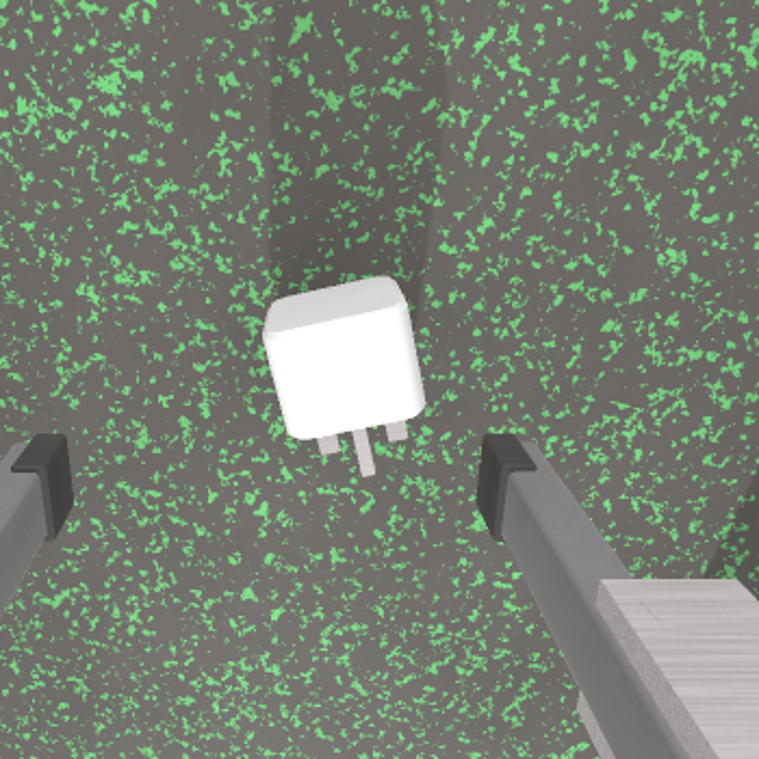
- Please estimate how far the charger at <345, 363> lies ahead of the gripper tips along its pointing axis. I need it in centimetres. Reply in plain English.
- In the pointing direction, the distance still to close between the jaws and the charger at <345, 363> is 3 cm.
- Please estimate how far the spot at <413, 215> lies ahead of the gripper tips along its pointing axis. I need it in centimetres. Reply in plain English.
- In the pointing direction, the distance still to close between the jaws and the spot at <413, 215> is 7 cm.
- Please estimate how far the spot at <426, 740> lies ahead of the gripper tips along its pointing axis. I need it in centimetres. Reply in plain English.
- In the pointing direction, the distance still to close between the jaws and the spot at <426, 740> is 7 cm.
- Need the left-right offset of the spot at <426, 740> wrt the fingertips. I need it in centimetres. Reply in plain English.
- I need to move sideways to line up with the spot at <426, 740>, and the move is 6 cm right.
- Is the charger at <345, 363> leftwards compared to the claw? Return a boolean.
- false
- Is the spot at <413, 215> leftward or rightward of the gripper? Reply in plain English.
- Relative to the end effector, the spot at <413, 215> falls on the right.
